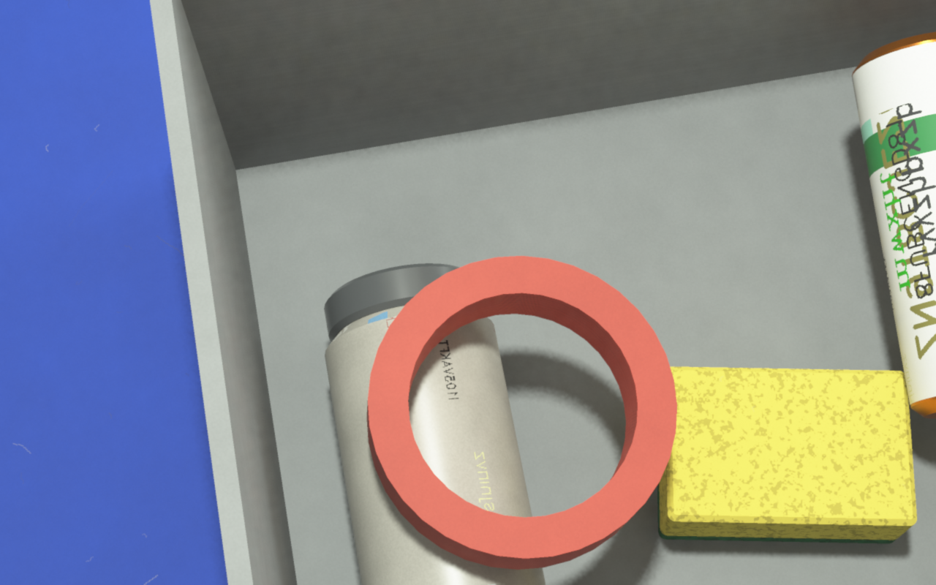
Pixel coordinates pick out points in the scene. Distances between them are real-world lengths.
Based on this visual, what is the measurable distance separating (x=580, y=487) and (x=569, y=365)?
0.048 m

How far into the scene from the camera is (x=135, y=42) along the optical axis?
2.283ft

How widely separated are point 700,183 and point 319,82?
16.2 cm

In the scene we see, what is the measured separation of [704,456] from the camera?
59.7 cm

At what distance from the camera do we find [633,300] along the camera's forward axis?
654 mm

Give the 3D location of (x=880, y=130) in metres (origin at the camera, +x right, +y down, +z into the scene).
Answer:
(0.149, -0.059, 0.602)

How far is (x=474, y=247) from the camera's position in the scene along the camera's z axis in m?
0.661

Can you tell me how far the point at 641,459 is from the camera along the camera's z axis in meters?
0.546

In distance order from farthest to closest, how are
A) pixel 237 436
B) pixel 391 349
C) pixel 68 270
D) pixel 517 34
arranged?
pixel 68 270 → pixel 517 34 → pixel 391 349 → pixel 237 436

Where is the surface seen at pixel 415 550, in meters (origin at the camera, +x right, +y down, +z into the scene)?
(-0.018, 0.087, 0.558)

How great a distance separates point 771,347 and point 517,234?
0.109m

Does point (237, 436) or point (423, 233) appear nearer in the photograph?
point (237, 436)

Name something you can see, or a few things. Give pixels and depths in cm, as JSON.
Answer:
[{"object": "jar", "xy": [442, 426], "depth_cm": 57.1}, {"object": "sponge", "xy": [789, 456], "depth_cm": 59.7}]

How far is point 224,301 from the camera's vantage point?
0.511m

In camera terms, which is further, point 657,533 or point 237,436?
point 657,533

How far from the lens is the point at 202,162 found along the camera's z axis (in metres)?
0.521

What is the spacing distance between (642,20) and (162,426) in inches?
9.37

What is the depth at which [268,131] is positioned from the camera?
64.6 centimetres
